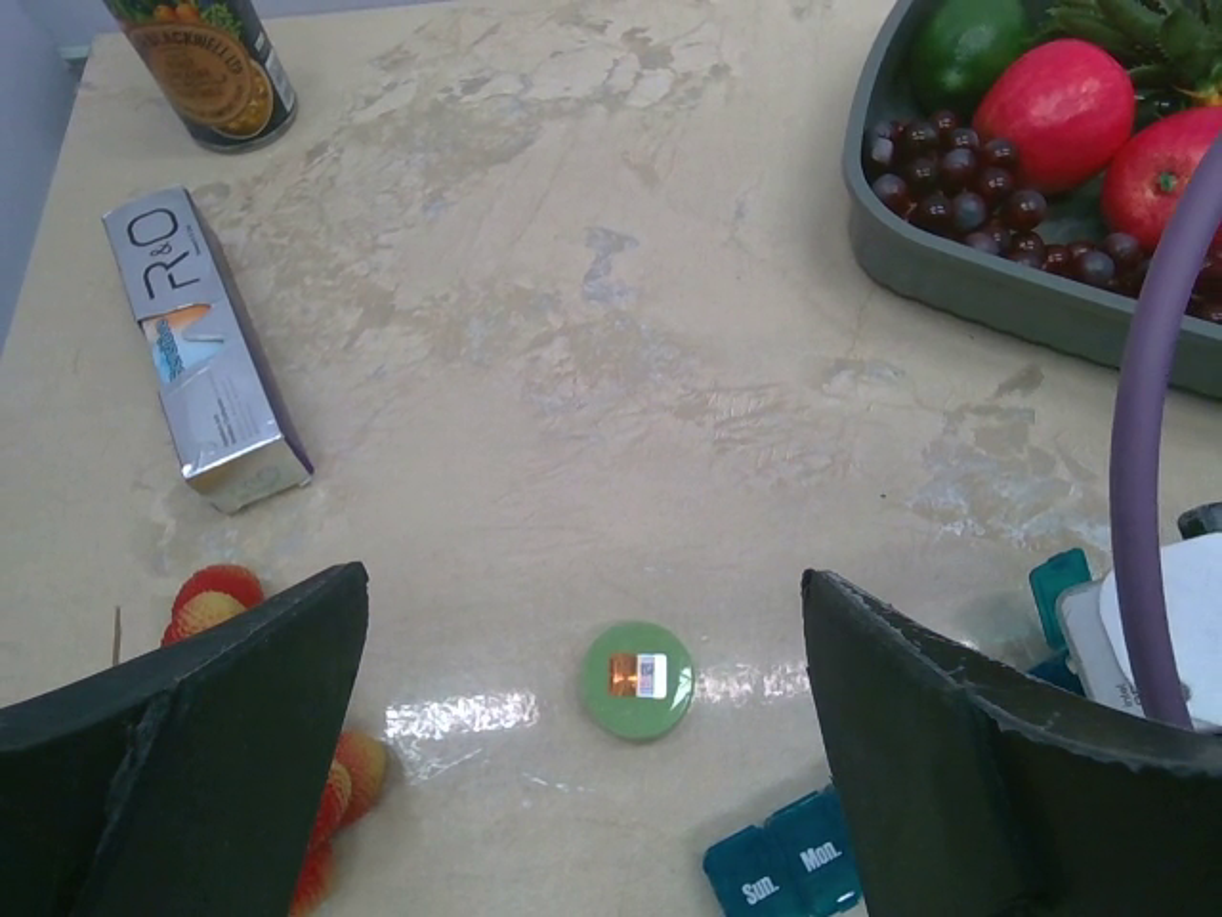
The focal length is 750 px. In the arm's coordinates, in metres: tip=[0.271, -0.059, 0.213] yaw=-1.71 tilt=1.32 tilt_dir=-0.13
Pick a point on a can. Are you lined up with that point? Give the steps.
Can: pixel (205, 48)
Spot straight below the gripper: (618, 724)
Gap right in the image ≈ -0.232 m
Gap up in the image ≈ 0.360 m
Image right, in the arm's axes = (cos(yaw), sin(yaw)) = (cos(-1.71), sin(-1.71)) = (-0.139, -0.990)
Image up, in the arm's axes = (-sin(yaw), cos(yaw)) = (0.990, -0.139)
Move = gap right × image right + gap up × image up = -0.232 × (-0.139, -0.990) + 0.360 × (0.990, -0.139) = (0.389, 0.180) m
Goal = tip + move = (0.271, -0.059) + (0.389, 0.180) = (0.660, 0.121) m
Distance to move = √(0.389² + 0.180²) = 0.429 m
Lined up (within 0.02 m)? 0.429 ≥ 0.02, so no
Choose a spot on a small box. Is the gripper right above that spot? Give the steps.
Small box: pixel (231, 428)
Spot straight below the gripper: (618, 724)
Gap right in the image ≈ -0.179 m
Gap up in the image ≈ 0.129 m
Image right, in the arm's axes = (cos(yaw), sin(yaw)) = (cos(-1.71), sin(-1.71)) = (-0.139, -0.990)
Image up, in the arm's axes = (-sin(yaw), cos(yaw)) = (0.990, -0.139)
Move = gap right × image right + gap up × image up = -0.179 × (-0.139, -0.990) + 0.129 × (0.990, -0.139) = (0.153, 0.159) m
Goal = tip + move = (0.271, -0.059) + (0.153, 0.159) = (0.424, 0.100) m
Distance to move = √(0.153² + 0.159²) = 0.221 m
Lined up (within 0.02 m)? 0.221 ≥ 0.02, so no
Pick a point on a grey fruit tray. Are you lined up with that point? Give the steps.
Grey fruit tray: pixel (1058, 314)
Spot straight below the gripper: (618, 724)
Gap right in the image ≈ 0.221 m
Gap up in the image ≈ 0.187 m
Image right, in the arm's axes = (cos(yaw), sin(yaw)) = (cos(-1.71), sin(-1.71)) = (-0.139, -0.990)
Image up, in the arm's axes = (-sin(yaw), cos(yaw)) = (0.990, -0.139)
Move = gap right × image right + gap up × image up = 0.221 × (-0.139, -0.990) + 0.187 × (0.990, -0.139) = (0.154, -0.245) m
Goal = tip + move = (0.271, -0.059) + (0.154, -0.245) = (0.425, -0.304) m
Distance to move = √(0.154² + (-0.245)²) = 0.289 m
Lined up (within 0.02 m)? 0.289 ≥ 0.02, so no
